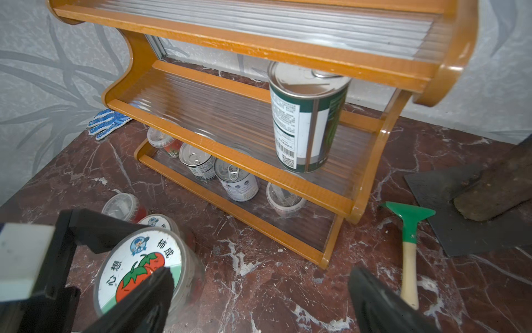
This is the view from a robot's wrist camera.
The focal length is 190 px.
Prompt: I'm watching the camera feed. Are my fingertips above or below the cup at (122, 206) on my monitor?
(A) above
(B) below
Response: B

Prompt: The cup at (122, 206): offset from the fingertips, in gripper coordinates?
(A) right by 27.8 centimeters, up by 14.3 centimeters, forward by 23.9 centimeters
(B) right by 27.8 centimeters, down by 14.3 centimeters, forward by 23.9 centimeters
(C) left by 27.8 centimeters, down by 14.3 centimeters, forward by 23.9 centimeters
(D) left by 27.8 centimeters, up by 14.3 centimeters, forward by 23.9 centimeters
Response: C

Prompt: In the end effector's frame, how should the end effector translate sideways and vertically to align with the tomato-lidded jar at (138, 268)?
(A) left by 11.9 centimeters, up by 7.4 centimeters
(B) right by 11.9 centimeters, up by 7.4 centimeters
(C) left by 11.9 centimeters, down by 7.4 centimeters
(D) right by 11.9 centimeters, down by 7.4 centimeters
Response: C

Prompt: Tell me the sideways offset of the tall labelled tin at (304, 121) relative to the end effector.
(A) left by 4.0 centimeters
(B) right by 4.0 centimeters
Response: B

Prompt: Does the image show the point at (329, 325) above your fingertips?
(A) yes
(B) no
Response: B

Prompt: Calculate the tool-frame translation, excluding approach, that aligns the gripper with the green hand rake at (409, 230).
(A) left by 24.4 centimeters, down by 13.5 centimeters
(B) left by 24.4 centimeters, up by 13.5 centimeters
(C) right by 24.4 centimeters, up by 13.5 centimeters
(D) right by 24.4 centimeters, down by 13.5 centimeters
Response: D

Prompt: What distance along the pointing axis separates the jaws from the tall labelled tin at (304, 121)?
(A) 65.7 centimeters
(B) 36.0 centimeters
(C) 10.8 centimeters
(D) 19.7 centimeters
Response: C

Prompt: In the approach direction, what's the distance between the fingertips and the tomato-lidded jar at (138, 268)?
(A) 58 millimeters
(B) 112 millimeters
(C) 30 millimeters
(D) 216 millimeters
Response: A

